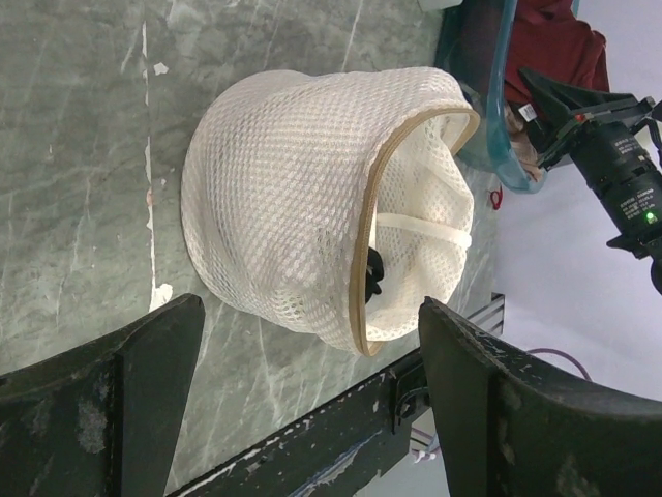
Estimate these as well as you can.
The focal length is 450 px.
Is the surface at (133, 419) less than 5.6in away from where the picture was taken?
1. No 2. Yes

2

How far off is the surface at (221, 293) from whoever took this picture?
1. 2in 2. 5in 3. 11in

3

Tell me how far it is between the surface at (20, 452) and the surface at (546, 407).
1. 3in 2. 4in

1

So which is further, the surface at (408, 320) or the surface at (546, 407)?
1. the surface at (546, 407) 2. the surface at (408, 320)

2

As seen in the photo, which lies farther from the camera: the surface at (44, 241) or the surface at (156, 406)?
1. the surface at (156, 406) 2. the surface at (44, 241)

2

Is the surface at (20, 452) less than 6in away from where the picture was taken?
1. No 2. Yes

2

